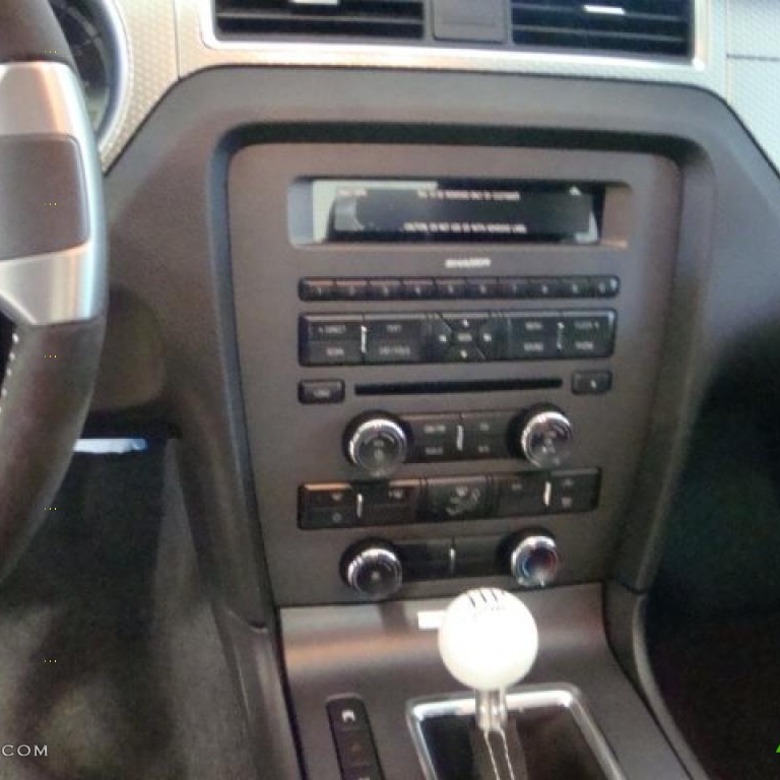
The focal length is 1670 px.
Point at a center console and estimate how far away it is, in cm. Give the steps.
Pixel: (444, 360)
Edges: (363, 600), (512, 150)
Size in pixels = sqrt((512 - 363)^2 + (600 - 150)^2) = 474 px
True size: about 28.4 cm
Depth = focal length * true size / size in pixels = 1670 * 28.4 / 474 = 100.1 cm
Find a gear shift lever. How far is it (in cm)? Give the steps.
Pixel: (489, 648)
Edges: (484, 588), (494, 730)
Size in pixels = sqrt((494 - 484)^2 + (730 - 588)^2) = 142 px
True size: about 7.6 cm
Depth = focal length * true size / size in pixels = 1670 * 7.6 / 142 = 89.4 cm
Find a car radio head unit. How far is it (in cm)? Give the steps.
Pixel: (443, 210)
Edges: (289, 210), (598, 213)
Size in pixels = sqrt((598 - 289)^2 + (213 - 210)^2) = 309 px
True size: about 18.0 cm
Depth = focal length * true size / size in pixels = 1670 * 18.0 / 309 = 97.3 cm
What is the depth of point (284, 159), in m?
0.942
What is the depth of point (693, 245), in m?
1.001
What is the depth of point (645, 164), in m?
0.992
